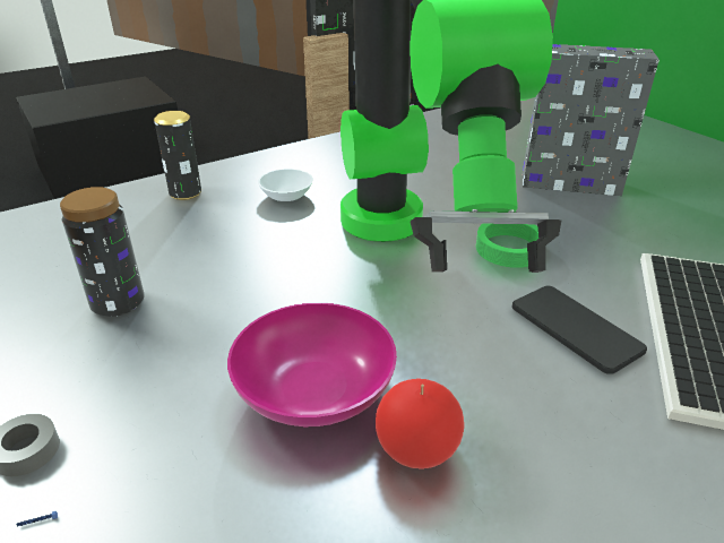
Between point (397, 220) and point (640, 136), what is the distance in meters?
0.654

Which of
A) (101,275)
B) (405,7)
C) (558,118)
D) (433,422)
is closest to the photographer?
(433,422)

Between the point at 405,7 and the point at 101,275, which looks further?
the point at 405,7

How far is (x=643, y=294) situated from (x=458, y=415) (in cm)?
38.1

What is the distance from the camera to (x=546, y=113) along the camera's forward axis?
3.115 ft

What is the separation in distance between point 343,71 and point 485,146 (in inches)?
87.87

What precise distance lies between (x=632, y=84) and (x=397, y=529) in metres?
0.738

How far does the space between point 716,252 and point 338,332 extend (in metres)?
0.567

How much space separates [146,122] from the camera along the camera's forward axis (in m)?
2.707

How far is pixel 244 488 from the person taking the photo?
0.534 metres

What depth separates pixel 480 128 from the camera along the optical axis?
53.9 cm

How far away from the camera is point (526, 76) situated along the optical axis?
0.547 m

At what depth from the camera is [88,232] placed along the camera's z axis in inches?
26.01

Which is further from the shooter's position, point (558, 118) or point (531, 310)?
point (558, 118)

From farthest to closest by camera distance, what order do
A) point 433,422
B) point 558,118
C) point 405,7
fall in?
point 558,118 > point 405,7 > point 433,422

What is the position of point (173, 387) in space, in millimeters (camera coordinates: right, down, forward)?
(-199, 122, 636)

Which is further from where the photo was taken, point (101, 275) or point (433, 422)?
point (101, 275)

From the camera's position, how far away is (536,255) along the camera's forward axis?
54.5cm

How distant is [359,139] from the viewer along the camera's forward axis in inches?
31.49

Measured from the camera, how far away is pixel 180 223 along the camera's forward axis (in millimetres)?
922

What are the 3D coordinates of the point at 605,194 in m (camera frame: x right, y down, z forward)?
(0.406, -0.129, 1.003)

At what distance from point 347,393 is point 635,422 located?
288 millimetres

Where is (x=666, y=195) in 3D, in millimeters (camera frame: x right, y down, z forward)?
(508, -127, 1003)
